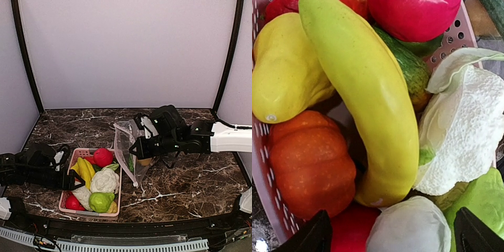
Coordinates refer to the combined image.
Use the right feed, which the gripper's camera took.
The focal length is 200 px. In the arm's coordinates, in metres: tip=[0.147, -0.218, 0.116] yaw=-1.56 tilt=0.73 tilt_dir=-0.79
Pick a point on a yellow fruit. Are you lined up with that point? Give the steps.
Yellow fruit: at (280, 70)
Going straight down, the gripper lands at: (393, 219)
Error right in the image ≈ -0.053 m
Error up in the image ≈ 0.079 m
Image right, in the arm's axes = (cos(yaw), sin(yaw)) = (cos(-1.56), sin(-1.56)) = (0.011, -1.000)
Image up, in the arm's axes = (-sin(yaw), cos(yaw)) = (1.000, 0.011)
Move = error right × image right + error up × image up = -0.053 × (0.011, -1.000) + 0.079 × (1.000, 0.011) = (0.078, 0.054) m
New position = tip + move = (0.147, -0.218) + (0.078, 0.054) = (0.225, -0.164) m
Distance to move = √(0.078² + 0.054²) = 0.095 m
Lined up (within 0.02 m)? 0.095 ≥ 0.02, so no
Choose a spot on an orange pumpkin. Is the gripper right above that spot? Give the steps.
Orange pumpkin: at (311, 161)
Going straight down, the gripper lands at: (393, 219)
Error right in the image ≈ -0.034 m
Error up in the image ≈ 0.030 m
Image right, in the arm's axes = (cos(yaw), sin(yaw)) = (cos(-1.56), sin(-1.56)) = (0.011, -1.000)
Image up, in the arm's axes = (-sin(yaw), cos(yaw)) = (1.000, 0.011)
Move = error right × image right + error up × image up = -0.034 × (0.011, -1.000) + 0.030 × (1.000, 0.011) = (0.030, 0.034) m
New position = tip + move = (0.147, -0.218) + (0.030, 0.034) = (0.177, -0.184) m
Distance to move = √(0.030² + 0.034²) = 0.045 m
Lined up (within 0.02 m)? 0.045 ≥ 0.02, so no
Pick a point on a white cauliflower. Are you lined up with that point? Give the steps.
White cauliflower: at (468, 127)
Going straight down, the gripper lands at: (393, 219)
Error right in the image ≈ 0.053 m
Error up in the image ≈ 0.047 m
Image right, in the arm's axes = (cos(yaw), sin(yaw)) = (cos(-1.56), sin(-1.56)) = (0.011, -1.000)
Image up, in the arm's axes = (-sin(yaw), cos(yaw)) = (1.000, 0.011)
Move = error right × image right + error up × image up = 0.053 × (0.011, -1.000) + 0.047 × (1.000, 0.011) = (0.048, -0.052) m
New position = tip + move = (0.147, -0.218) + (0.048, -0.052) = (0.195, -0.270) m
Distance to move = √(0.048² + (-0.052)²) = 0.071 m
Lined up (within 0.02 m)? 0.071 ≥ 0.02, so no
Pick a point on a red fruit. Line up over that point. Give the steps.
Red fruit: at (414, 4)
Going straight down, the gripper lands at: (393, 219)
Error right in the image ≈ 0.020 m
Error up in the image ≈ 0.128 m
Image right, in the arm's axes = (cos(yaw), sin(yaw)) = (cos(-1.56), sin(-1.56)) = (0.011, -1.000)
Image up, in the arm's axes = (-sin(yaw), cos(yaw)) = (1.000, 0.011)
Move = error right × image right + error up × image up = 0.020 × (0.011, -1.000) + 0.128 × (1.000, 0.011) = (0.128, -0.019) m
New position = tip + move = (0.147, -0.218) + (0.128, -0.019) = (0.275, -0.237) m
Distance to move = √(0.128² + (-0.019)²) = 0.129 m
Already lined up (within 0.02 m)? 0.129 ≥ 0.02, so no
